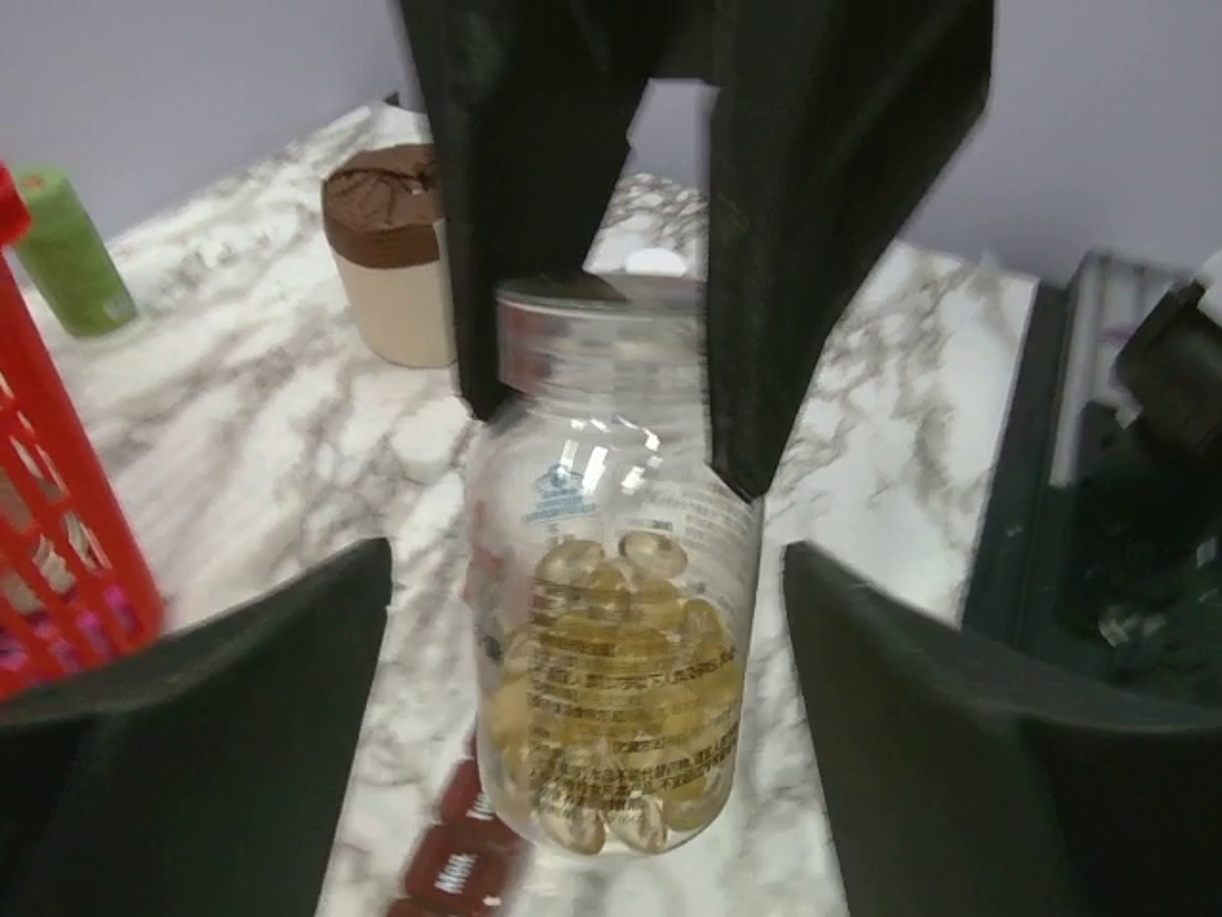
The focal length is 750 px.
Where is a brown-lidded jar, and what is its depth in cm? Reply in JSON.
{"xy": [384, 224], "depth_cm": 44.4}
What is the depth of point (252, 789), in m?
0.095
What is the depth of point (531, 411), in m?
0.113
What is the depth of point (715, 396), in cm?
10.3
